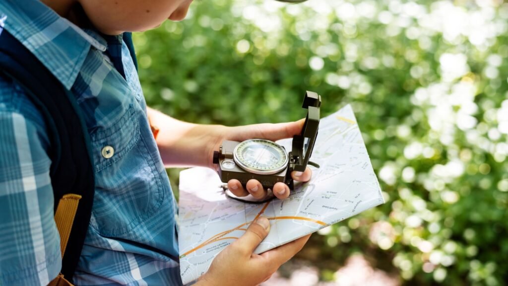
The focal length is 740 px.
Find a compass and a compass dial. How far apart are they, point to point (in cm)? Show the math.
Compass: pixel (271, 154), depth ~ 71.9 cm
Compass dial: pixel (260, 157), depth ~ 71.1 cm
Difference in the image plane ~ 1.0 cm
Depth difference = 71.9 - 71.1 = 0.8 cm
Distance = sqrt(difference in the image plane**2 + depth difference**2) = sqrt(1.0**2 + 0.8**2) = 1.3 cm
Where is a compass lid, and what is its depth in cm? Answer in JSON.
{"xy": [307, 134], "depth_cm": 68.2}
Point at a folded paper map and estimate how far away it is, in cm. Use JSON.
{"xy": [286, 215], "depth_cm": 68.5}
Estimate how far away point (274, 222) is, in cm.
68.5
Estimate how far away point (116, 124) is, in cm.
61.5
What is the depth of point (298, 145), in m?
0.726
